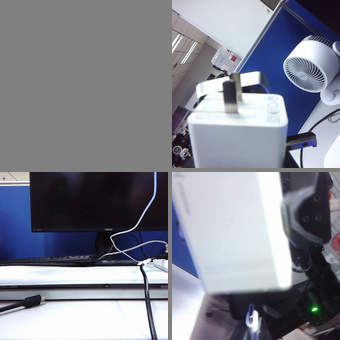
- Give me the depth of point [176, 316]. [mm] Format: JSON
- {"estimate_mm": 530}
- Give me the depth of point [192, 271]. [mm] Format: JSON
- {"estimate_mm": 707}
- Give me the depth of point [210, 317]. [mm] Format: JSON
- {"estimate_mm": 1435}
